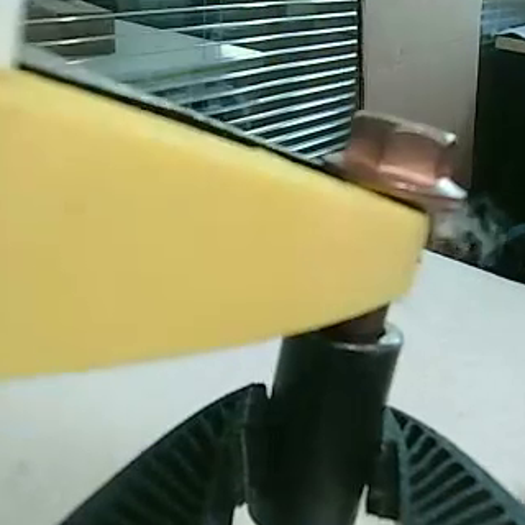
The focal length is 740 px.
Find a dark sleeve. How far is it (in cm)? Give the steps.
Location: (325, 392)
Edge pixels: (249, 411), (381, 439)
Apparent size = √((381 - 249)² + (439 - 411)²) = 135 px
True size ≈ 2.3 cm
Depth = focal length · true size / apparent size = 740 · 2.3 / 135 = 12.6 cm
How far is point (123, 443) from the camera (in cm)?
32.0
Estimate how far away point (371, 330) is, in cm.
11.9
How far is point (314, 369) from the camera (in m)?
0.118
